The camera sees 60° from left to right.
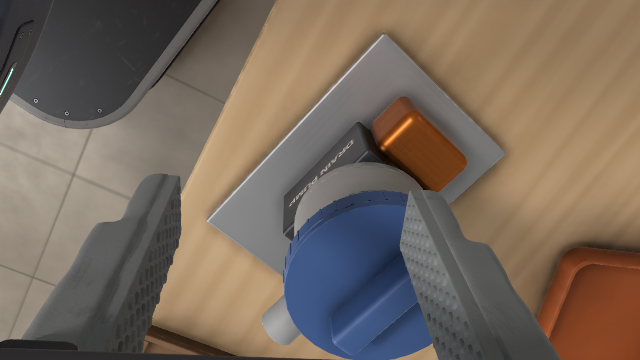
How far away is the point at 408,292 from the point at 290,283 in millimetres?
53

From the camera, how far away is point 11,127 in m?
1.164

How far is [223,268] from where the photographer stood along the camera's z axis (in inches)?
14.66

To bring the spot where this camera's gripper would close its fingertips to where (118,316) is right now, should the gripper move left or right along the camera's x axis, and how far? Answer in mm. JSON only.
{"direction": "left", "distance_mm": 29}

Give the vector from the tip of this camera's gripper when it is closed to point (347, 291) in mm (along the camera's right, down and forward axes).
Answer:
(20, 41, 85)

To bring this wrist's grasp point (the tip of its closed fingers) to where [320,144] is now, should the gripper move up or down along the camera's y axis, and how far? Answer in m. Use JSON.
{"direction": "up", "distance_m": 0.031}

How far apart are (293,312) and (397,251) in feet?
0.183

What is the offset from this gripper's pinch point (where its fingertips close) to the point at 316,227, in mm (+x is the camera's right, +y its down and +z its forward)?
(6, 11, 71)

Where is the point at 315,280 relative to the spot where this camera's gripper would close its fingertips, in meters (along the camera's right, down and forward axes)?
(0.006, 0.035, 0.082)

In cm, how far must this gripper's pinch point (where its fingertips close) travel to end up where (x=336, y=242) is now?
7.7

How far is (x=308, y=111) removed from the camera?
32.3cm

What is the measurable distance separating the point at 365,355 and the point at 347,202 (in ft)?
0.263

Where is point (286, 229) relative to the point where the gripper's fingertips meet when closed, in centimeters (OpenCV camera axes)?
(-1.1, 1.8, 13.8)

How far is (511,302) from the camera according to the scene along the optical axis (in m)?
0.114

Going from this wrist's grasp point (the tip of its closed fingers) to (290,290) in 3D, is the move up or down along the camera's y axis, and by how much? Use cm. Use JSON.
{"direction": "down", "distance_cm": 4.0}

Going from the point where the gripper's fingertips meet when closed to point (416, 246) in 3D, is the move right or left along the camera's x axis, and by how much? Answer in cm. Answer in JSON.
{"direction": "right", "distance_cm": 3.4}

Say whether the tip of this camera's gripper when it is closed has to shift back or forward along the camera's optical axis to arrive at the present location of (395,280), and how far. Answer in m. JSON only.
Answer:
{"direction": "forward", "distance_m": 0.066}

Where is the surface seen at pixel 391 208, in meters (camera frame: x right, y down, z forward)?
(0.030, 0.012, 0.232)

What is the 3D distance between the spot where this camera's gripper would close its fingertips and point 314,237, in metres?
0.074

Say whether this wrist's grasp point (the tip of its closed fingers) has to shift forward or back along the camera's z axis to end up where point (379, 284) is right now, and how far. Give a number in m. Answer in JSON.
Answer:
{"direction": "forward", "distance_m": 0.074}
